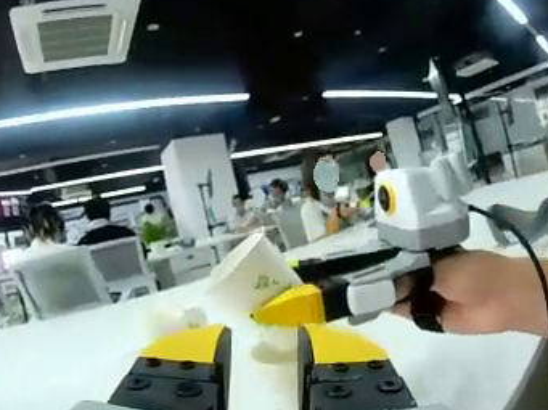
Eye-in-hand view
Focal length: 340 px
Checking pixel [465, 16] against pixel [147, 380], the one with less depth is pixel [147, 380].
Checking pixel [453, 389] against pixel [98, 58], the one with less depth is pixel [453, 389].
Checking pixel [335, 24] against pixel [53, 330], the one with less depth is pixel [53, 330].
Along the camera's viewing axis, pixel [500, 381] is 244 millimetres out.
